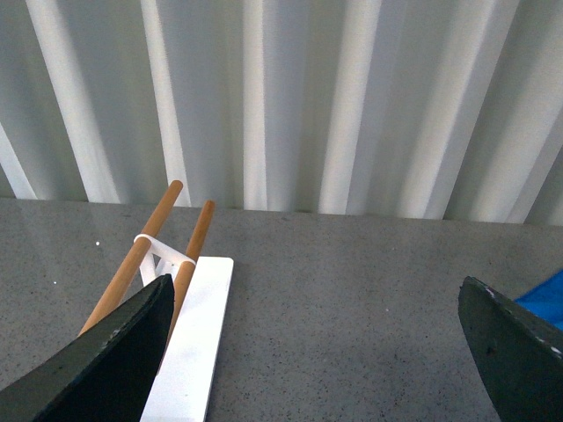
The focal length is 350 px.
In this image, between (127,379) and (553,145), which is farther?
(553,145)

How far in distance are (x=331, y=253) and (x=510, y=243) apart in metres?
0.329

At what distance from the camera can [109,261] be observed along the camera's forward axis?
530 millimetres

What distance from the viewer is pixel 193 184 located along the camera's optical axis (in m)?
0.641

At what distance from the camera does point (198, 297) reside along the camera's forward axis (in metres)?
0.464

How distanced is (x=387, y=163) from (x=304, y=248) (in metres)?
0.225

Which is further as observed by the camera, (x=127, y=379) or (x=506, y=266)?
(x=506, y=266)

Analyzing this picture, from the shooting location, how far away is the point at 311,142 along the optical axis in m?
0.623

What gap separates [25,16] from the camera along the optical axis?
1.700 ft

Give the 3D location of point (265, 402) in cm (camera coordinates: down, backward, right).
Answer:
(18.6, -34.9, -1.6)

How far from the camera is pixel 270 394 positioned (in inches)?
14.03

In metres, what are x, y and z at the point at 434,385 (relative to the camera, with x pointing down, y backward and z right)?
(0.181, -0.371, 0.163)

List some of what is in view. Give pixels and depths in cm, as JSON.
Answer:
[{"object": "board", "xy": [189, 343], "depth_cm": 40.2}, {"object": "towel", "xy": [549, 295], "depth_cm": 45.5}]

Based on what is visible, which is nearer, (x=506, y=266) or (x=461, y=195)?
(x=506, y=266)

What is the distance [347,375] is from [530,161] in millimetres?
486

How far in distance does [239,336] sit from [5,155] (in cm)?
54.5

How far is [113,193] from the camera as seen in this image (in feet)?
2.159

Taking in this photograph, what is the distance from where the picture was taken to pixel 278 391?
1.179 ft
